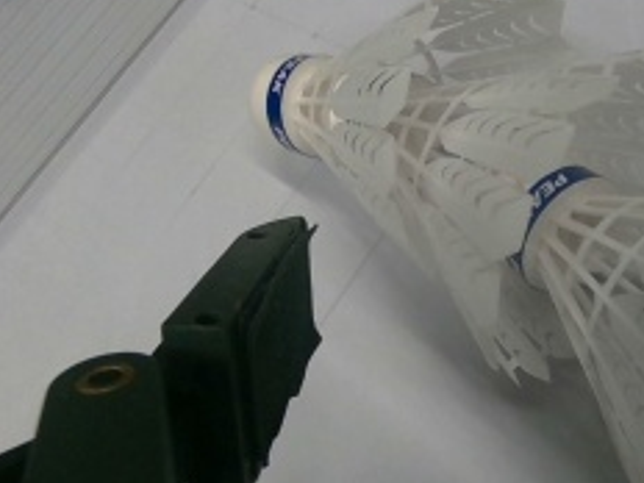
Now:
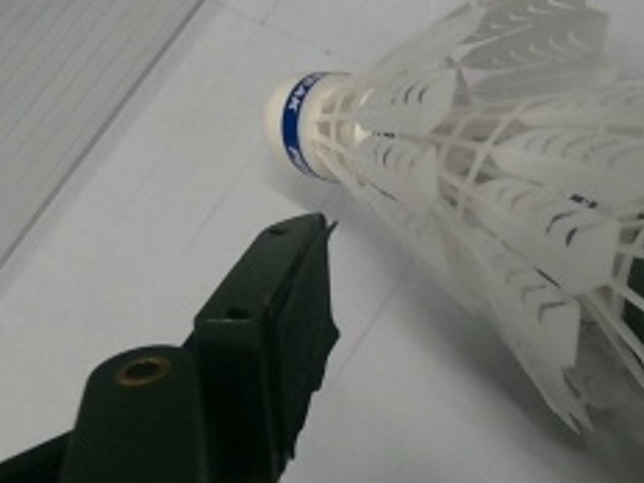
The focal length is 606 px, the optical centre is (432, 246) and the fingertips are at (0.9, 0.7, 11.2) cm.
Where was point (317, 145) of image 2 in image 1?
[299, 125]
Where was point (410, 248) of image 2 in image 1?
[378, 223]
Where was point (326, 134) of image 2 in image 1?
[306, 116]
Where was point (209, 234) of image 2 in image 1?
[197, 203]
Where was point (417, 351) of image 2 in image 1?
[385, 320]
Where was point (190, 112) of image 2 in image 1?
[181, 88]
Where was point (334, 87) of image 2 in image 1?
[314, 71]
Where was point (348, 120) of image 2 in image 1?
[324, 105]
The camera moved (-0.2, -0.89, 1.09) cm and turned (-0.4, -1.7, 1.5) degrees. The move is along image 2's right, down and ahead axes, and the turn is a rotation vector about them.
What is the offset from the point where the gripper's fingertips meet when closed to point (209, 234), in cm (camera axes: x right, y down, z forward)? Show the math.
Match in image 1: (197, 203)
Lens distortion: small
With the camera's turn undone = (197, 203) rotated by (0.4, 1.7, -1.5) degrees = (216, 205)
Disparity in y = 205 − 234 = -29 px
Pixels from centre = 205 − 246 = -41 px
Depth = (focal length × move down − pixels from centre × move ahead) / disparity = (606 × (-0.89) − (-41) × 1.09) / (-29) = (-539.34 − (-44.69)) / (-29) = -494.65 / (-29) = 17.1 cm
Right of the camera = (x − centre x) × depth / focal length = (209 − 432) × 17.1 / 606 = -6.3 cm
Down from the camera = (y − centre y) × depth / focal length = (234 − 246) × 17.1 / 606 = -0.3 cm
From the fingertips = (right, down, depth) − fingertips = (-6.3, -0.3, 17.1) − (0.9, 0.7, 11.2) = (-7.2, -1.0, 5.9) cm
Between the fingers? no
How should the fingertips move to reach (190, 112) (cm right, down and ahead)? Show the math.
Match in image 1: (181, 88)
Lens distortion: small
With the camera's turn undone = (181, 88) rotated by (0.4, 1.7, -1.5) degrees = (197, 92)
Disparity in y = 92 − 112 = -20 px
Pixels from centre = 92 − 246 = -154 px
Depth = (focal length × move down − pixels from centre × move ahead) / disparity = (606 × (-0.89) − (-154) × 1.09) / (-20) = (-539.34 − (-167.86)) / (-20) = -371.48 / (-20) = 18.6 cm
Right of the camera = (x − centre x) × depth / focal length = (190 − 432) × 18.6 / 606 = -7.4 cm
Down from the camera = (y − centre y) × depth / focal length = (112 − 246) × 18.6 / 606 = -4.1 cm
From the fingertips = (right, down, depth) − fingertips = (-7.4, -4.1, 18.6) − (0.9, 0.7, 11.2) = (-8.3, -4.8, 7.4) cm
Between the fingers? no
